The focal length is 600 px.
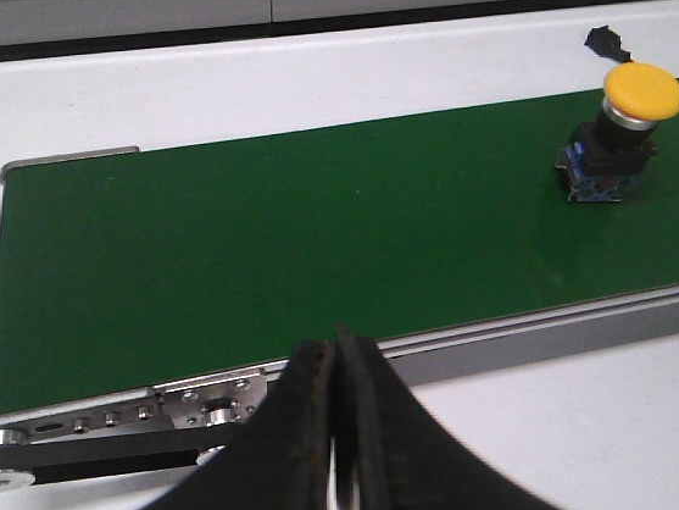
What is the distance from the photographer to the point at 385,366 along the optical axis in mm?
102

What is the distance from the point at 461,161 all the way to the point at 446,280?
85 mm

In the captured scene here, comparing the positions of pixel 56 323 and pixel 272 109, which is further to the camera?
pixel 272 109

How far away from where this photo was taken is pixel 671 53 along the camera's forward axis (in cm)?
53.6

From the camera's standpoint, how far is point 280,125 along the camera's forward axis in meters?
0.468

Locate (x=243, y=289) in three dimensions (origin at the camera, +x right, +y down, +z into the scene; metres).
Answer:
(-0.050, 0.018, 0.307)

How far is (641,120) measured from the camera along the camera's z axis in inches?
11.43

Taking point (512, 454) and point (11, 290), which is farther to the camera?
point (512, 454)

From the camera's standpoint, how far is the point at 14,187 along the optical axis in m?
0.337

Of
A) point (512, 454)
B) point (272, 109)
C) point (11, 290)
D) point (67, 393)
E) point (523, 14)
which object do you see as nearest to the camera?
point (67, 393)

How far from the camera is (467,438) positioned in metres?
0.339

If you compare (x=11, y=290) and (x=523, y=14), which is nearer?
(x=11, y=290)

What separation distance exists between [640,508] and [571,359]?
86 millimetres

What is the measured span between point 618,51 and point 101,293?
1.530 feet

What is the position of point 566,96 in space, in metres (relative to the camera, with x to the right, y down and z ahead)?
(0.149, -0.104, 0.396)

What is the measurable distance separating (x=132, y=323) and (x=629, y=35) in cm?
50.3

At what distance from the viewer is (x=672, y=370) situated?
1.205 ft

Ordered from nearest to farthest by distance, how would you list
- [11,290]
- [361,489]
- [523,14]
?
1. [361,489]
2. [11,290]
3. [523,14]

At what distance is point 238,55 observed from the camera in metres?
0.510

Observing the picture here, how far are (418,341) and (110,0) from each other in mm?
374

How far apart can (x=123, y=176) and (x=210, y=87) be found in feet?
0.560

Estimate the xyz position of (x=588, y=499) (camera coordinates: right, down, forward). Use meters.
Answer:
(0.132, 0.129, 0.324)

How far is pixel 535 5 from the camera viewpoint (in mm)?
565
